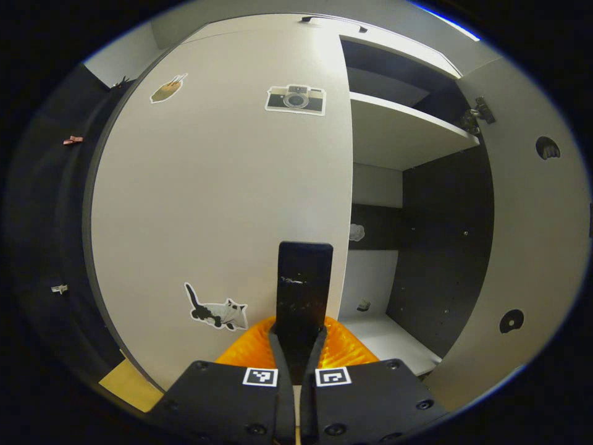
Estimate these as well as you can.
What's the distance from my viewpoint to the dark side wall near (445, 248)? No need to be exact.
283mm

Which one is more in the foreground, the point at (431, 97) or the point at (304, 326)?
The point at (304, 326)

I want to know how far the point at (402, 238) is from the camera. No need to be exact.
429mm

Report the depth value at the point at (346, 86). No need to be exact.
140mm

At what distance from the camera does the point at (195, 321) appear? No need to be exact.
138mm

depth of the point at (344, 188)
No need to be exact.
143mm

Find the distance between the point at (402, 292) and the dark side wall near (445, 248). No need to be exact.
183mm

